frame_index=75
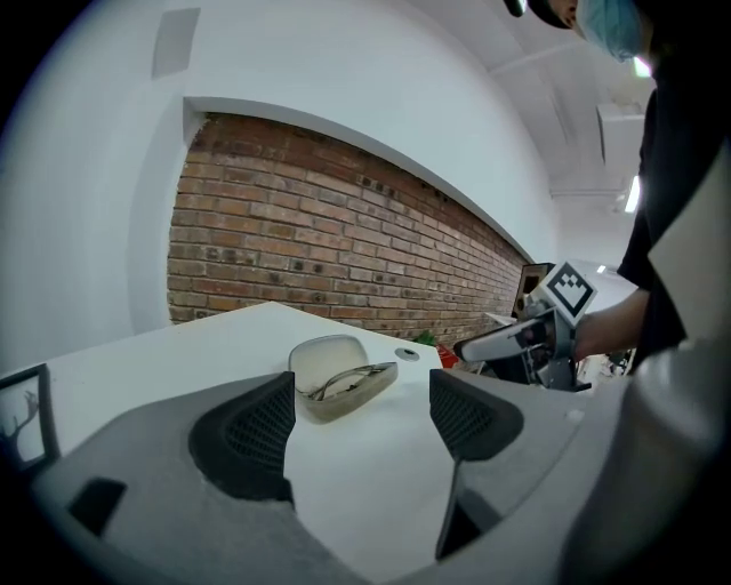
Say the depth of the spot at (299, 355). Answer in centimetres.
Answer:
24.8 cm
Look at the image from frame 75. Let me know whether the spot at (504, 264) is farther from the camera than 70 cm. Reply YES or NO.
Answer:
YES
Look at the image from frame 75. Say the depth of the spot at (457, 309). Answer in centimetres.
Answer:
114.8 cm
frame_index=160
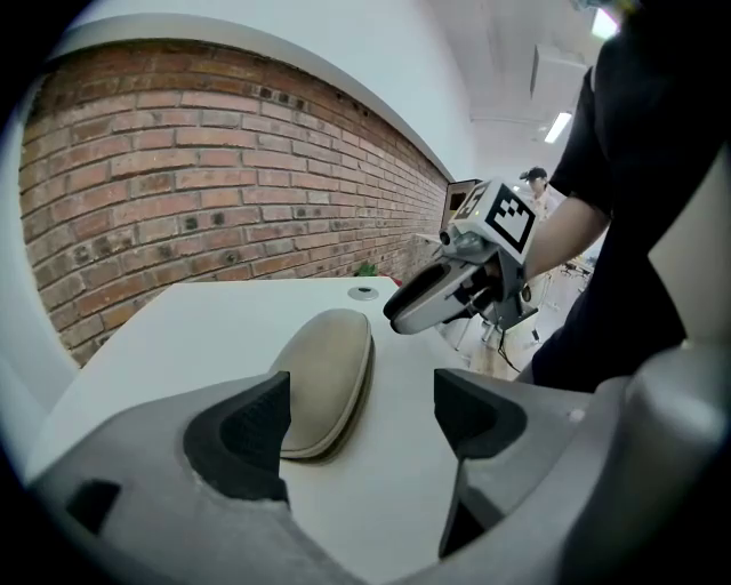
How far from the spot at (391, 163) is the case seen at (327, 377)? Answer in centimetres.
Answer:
118.6 cm
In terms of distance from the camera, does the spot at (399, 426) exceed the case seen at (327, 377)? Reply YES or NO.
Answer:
YES
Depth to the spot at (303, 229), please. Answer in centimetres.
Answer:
62.9 cm
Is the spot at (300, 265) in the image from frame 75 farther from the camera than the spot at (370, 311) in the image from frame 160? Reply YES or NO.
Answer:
YES
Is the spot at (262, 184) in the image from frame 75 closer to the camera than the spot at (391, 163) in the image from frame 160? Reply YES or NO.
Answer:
YES
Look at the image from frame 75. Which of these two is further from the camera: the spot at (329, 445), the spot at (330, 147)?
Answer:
The spot at (330, 147)
